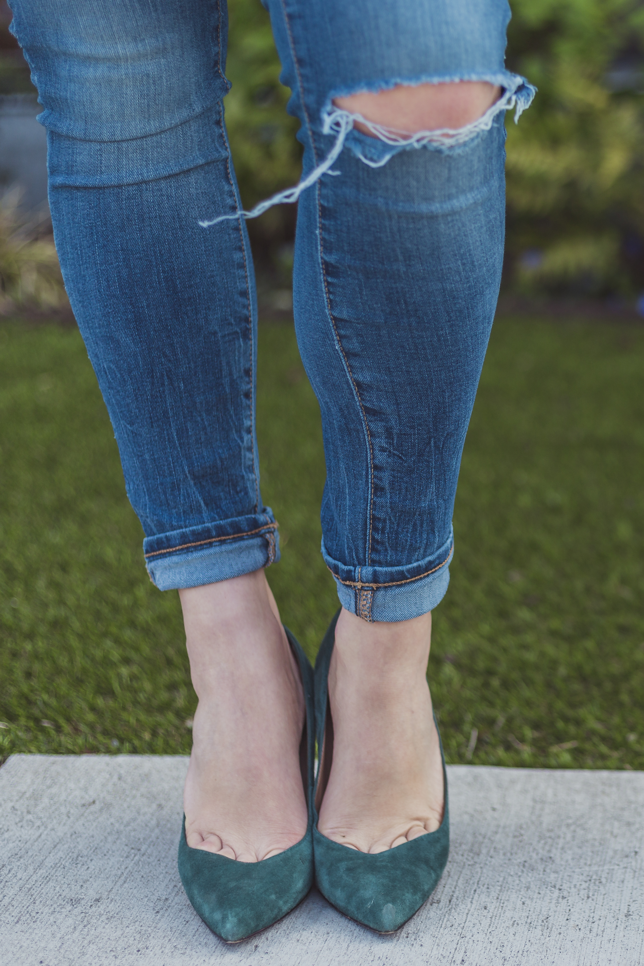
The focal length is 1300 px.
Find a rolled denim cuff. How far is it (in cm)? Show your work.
Position in the image: (211, 551)
Edge pixels: (147, 567), (278, 535)
Size in the image = √((278 − 147)² + (567 − 535)²) = 135 px
Real size ≈ 9.3 cm
Distance = focal length × real size ÷ size in the image = 1300 × 9.3 ÷ 135 = 89.6 cm
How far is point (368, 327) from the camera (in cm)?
77.2
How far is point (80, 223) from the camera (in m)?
0.850
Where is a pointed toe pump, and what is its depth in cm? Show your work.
Position in the image: (368, 872)
Edge pixels: (336, 614), (397, 927)
Size in the image = √((397 − 336)² + (927 − 614)²) = 319 px
Real size ≈ 21.1 cm
Distance = focal length × real size ÷ size in the image = 1300 × 21.1 ÷ 319 = 86.0 cm
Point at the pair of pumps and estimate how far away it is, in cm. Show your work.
Position in the image: (315, 852)
Edge pixels: (216, 933), (442, 750)
Size in the image = √((442 − 216)² + (933 − 750)²) = 291 px
Real size ≈ 19.2 cm
Distance = focal length × real size ÷ size in the image = 1300 × 19.2 ÷ 291 = 85.8 cm
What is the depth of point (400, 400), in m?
0.792
